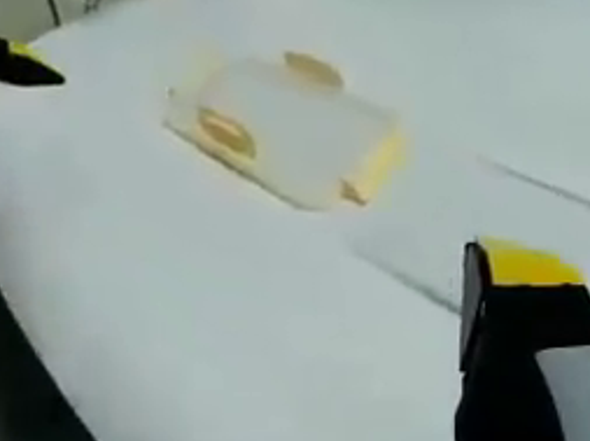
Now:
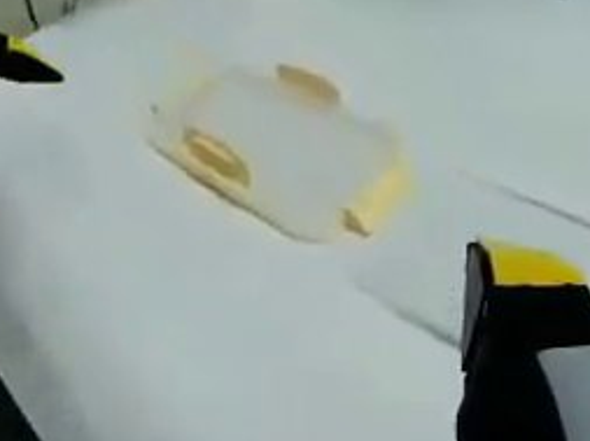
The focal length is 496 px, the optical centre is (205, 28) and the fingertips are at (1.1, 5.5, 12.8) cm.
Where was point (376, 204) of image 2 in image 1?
[373, 175]
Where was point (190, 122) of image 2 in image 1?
[204, 103]
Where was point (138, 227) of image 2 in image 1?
[153, 198]
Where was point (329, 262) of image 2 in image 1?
[328, 229]
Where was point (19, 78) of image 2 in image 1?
[21, 81]
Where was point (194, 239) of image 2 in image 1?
[205, 207]
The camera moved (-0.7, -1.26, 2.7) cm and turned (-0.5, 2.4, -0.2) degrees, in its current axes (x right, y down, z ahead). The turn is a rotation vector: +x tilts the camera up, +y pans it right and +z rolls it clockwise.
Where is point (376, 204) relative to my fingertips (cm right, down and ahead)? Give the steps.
Match in image 1: (373, 175)
Lens distortion: too large to triangulate
Estimated depth ≈ 26.5 cm
Right of the camera ≈ 10.0 cm
Down from the camera ≈ 10.3 cm
From the fingertips = (right, down, depth) - fingertips = (10.0, 10.3, 26.5) - (1.1, 5.5, 12.8) = (8.9, 4.8, 13.7) cm
Would closing now pinch that exact spot? no
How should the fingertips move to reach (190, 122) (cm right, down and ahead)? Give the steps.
Match in image 1: (204, 103)
Lens distortion: too large to triangulate
Estimated depth ≈ 38.0 cm
Right of the camera = (x - centre x) · depth / focal length = (190 - 205) · 38.0 / 496 = -1.1 cm
Down from the camera = (y - centre y) · depth / focal length = (122 - 28) · 38.0 / 496 = 7.2 cm
From the fingertips = (right, down, depth) - fingertips = (-1.1, 7.2, 38.0) - (1.1, 5.5, 12.8) = (-2.2, 1.7, 25.2) cm
Would closing now pinch that exact spot? no
